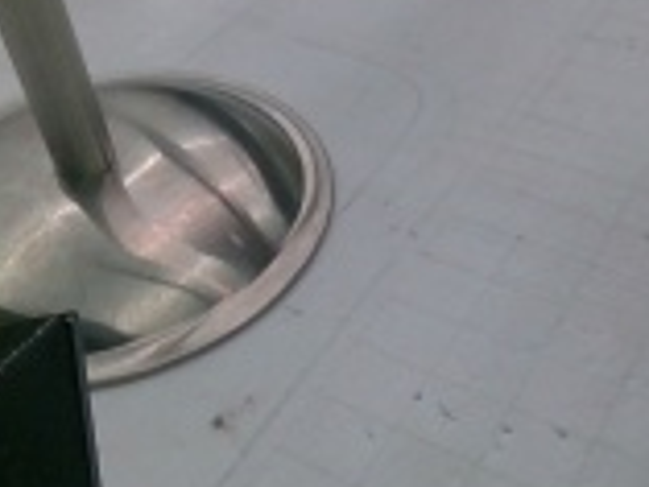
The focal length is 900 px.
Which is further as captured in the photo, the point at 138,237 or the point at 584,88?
the point at 584,88

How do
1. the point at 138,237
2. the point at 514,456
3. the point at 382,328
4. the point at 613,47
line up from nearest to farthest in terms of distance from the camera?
the point at 514,456, the point at 382,328, the point at 138,237, the point at 613,47

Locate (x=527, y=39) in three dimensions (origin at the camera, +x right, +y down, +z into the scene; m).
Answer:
(0.086, -0.085, 0.373)

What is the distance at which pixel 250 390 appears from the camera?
0.246m

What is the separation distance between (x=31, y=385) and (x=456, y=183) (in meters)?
0.233

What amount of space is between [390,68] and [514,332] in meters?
0.149

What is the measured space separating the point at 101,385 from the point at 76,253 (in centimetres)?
5.3

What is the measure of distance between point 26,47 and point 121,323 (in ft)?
0.260

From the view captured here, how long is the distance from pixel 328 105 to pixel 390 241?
82mm

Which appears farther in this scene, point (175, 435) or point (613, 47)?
point (613, 47)

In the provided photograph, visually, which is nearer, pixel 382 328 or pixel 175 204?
pixel 382 328

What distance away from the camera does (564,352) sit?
9.65 inches

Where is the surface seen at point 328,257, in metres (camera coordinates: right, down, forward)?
(0.002, 0.005, 0.282)

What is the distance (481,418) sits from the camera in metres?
0.232

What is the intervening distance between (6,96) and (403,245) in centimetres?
17.6

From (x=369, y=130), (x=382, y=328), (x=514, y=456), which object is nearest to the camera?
(x=514, y=456)

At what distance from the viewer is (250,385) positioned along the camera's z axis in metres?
0.247

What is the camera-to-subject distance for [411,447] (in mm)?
226

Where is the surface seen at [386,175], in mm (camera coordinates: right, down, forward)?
(22, -23, 312)

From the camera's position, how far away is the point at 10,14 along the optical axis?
248 mm

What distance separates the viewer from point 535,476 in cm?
21.6

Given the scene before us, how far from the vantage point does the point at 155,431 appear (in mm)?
238

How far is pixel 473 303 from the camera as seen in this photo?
26.3cm
